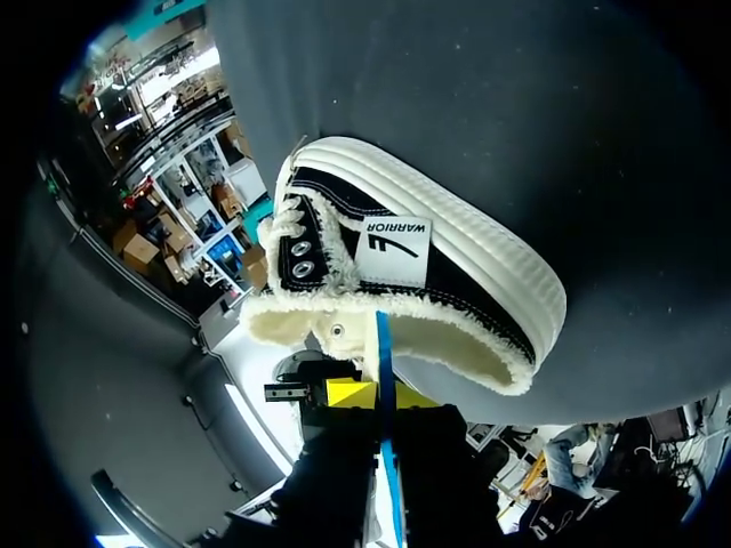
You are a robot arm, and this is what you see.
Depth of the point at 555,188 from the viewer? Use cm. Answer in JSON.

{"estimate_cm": 7.1}

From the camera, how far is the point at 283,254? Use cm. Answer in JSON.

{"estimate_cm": 12.5}

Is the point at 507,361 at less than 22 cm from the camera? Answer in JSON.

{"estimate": true}

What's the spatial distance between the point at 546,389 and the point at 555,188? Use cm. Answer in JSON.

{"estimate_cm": 16.6}

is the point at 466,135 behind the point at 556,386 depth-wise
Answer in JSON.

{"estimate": false}

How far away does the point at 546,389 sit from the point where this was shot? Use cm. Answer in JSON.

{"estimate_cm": 15.5}

